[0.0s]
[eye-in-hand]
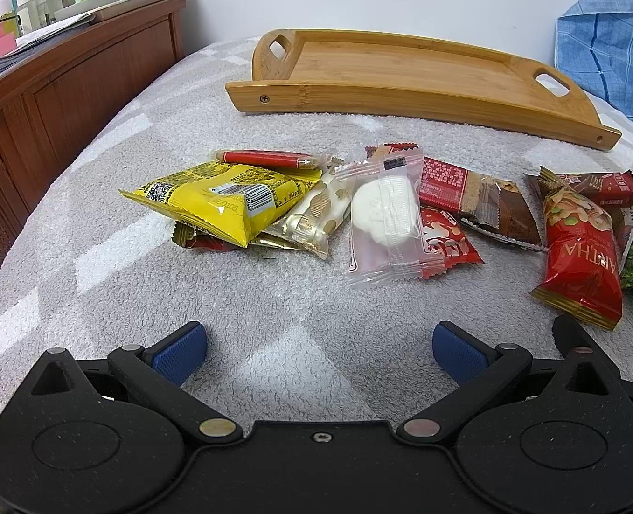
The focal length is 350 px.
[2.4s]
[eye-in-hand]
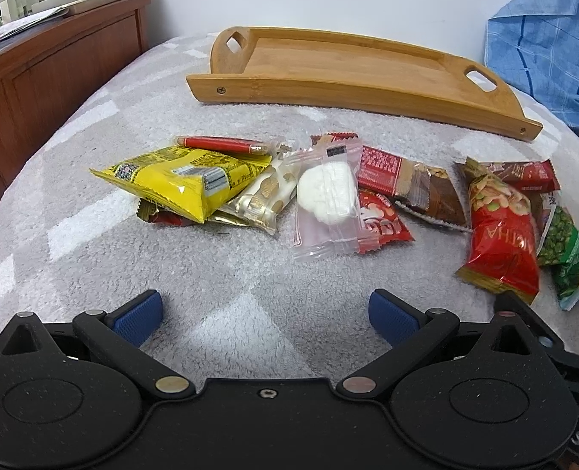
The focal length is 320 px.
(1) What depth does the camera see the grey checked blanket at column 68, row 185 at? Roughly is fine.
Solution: 20 centimeters
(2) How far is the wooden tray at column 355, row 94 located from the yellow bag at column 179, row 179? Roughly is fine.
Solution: 18 centimeters
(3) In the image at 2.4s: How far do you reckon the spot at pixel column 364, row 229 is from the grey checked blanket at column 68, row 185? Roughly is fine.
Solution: 22 centimeters
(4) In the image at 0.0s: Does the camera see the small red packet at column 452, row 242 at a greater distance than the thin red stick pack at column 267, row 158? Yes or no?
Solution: no
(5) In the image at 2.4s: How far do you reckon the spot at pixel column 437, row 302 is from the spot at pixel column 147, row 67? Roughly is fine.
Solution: 46 centimeters
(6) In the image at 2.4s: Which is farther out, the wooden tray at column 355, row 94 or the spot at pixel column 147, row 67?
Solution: the spot at pixel column 147, row 67
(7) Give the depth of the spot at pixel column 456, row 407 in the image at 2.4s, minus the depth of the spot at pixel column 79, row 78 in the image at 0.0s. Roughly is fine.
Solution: -25 centimeters
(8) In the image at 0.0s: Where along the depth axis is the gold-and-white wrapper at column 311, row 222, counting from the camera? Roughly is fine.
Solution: 17 centimeters
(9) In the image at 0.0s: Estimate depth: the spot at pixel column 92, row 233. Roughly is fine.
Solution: 20 centimeters
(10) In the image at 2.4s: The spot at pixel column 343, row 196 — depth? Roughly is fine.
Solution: 16 centimeters
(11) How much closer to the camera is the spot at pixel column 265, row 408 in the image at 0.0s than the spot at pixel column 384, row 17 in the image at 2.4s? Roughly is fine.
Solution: 44 centimeters
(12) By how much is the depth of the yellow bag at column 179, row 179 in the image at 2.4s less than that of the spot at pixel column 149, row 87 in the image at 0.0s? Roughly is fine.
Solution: 25 centimeters
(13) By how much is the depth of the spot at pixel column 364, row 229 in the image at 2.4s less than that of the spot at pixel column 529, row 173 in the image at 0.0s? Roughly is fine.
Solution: 6 centimeters
